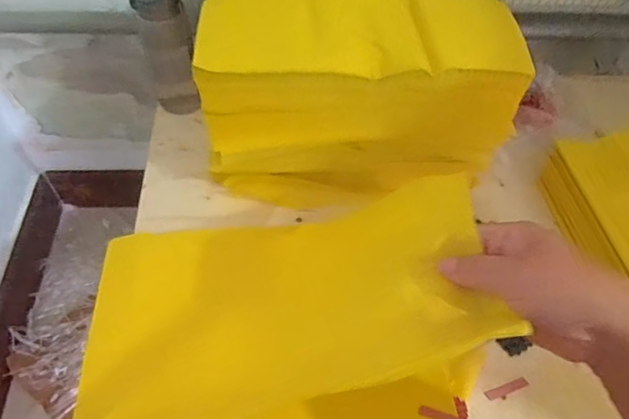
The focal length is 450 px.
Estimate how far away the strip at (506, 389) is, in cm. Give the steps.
Edges: (487, 398), (528, 382)
True size: about 4.9 cm
Size in pixels = sqrt((528 - 487)^2 + (398 - 382)^2) = 44 px
Depth = focal length * true size / size in pixels = 450 * 4.9 / 44 = 50.1 cm
